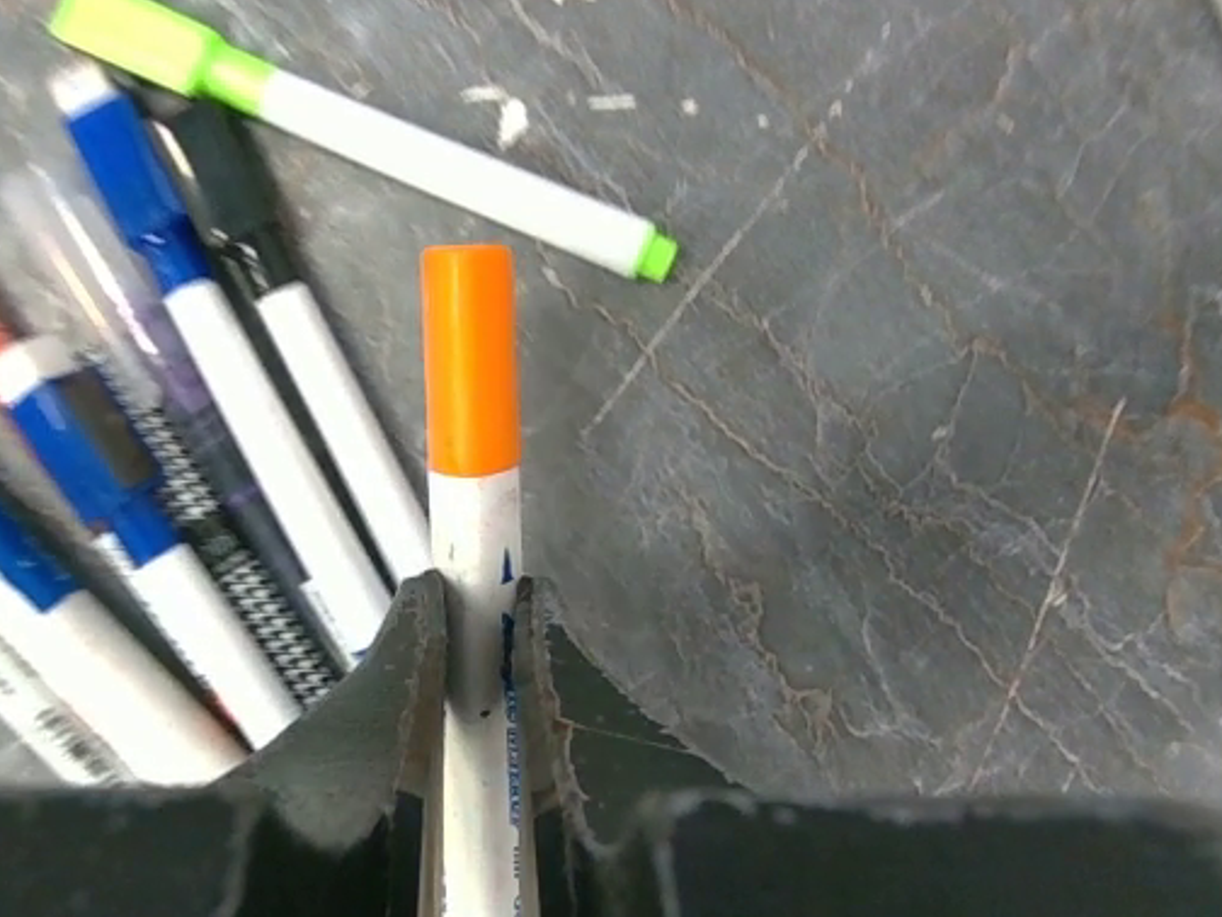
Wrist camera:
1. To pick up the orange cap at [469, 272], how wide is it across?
0.5 inches.
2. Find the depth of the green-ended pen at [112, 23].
6.6 inches.
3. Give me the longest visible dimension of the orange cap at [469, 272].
1.2 inches.
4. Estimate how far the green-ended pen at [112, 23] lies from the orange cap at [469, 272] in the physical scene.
3.2 inches.
